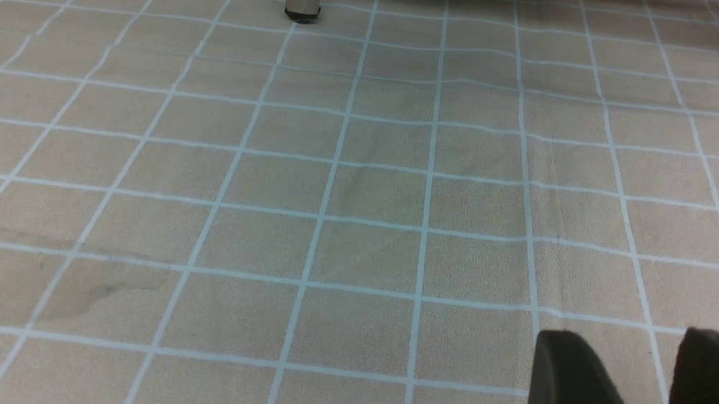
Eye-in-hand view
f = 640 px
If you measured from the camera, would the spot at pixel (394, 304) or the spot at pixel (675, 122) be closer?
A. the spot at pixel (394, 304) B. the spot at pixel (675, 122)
A
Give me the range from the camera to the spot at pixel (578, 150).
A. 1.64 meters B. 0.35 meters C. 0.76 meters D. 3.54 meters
B
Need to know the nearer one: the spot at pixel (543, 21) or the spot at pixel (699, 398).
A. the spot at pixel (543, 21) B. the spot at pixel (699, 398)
B
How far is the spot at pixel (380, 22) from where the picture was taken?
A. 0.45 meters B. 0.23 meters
A
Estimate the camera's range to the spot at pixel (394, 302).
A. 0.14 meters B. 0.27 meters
B
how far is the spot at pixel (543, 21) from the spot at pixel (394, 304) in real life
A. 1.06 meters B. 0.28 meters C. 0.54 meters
B
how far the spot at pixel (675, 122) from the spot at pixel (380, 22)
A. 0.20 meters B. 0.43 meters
A
